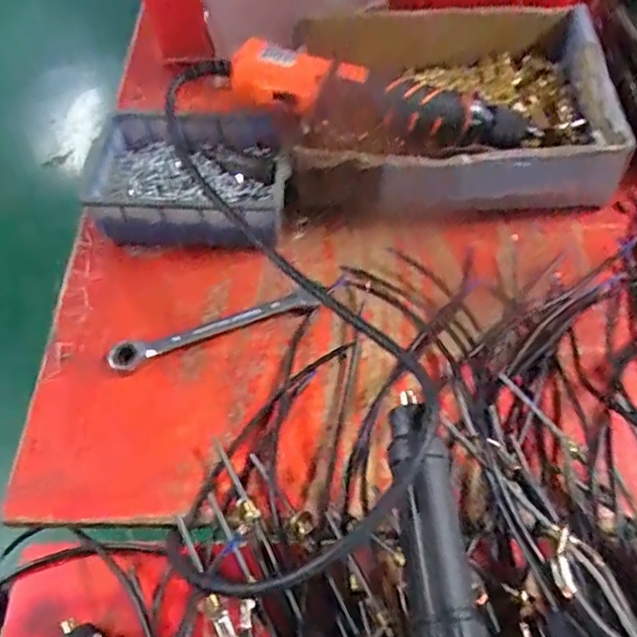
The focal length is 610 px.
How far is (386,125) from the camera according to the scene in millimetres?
455

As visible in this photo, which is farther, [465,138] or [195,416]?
[465,138]

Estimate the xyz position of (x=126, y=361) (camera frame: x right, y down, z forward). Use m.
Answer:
(-0.130, 0.029, 0.414)

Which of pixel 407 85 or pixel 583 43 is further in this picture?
pixel 583 43

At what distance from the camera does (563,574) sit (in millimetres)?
256

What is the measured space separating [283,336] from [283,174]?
0.119m

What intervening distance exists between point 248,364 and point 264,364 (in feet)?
0.035

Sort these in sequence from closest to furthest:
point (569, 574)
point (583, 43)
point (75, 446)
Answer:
1. point (569, 574)
2. point (75, 446)
3. point (583, 43)

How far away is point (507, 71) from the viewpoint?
1.766 ft

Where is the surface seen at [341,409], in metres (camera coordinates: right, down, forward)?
(0.015, 0.058, 0.391)

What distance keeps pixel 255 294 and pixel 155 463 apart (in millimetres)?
134

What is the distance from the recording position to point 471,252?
1.478 ft

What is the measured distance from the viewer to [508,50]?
21.81 inches

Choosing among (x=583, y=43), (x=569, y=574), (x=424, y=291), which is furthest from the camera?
(x=583, y=43)

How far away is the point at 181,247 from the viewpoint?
0.461 meters

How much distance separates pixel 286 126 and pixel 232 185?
63 mm

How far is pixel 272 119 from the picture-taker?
44.6cm

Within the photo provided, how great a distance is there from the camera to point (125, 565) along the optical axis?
352 mm

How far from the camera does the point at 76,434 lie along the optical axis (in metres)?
0.395

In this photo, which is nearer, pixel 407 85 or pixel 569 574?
pixel 569 574

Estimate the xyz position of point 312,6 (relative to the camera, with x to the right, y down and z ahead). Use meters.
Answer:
(-0.006, -0.281, 0.552)

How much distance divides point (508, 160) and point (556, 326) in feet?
0.387
